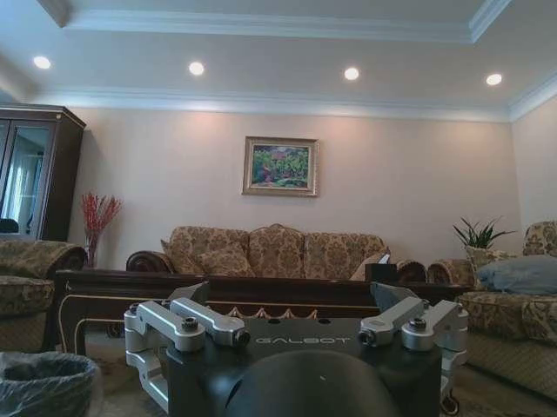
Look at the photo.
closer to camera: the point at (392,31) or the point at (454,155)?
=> the point at (392,31)
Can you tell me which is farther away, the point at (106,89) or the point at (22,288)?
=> the point at (106,89)
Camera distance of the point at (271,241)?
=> approx. 3.27 m
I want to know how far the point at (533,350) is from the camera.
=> approx. 1.53 m
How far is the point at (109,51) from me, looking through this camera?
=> approx. 3.20 m
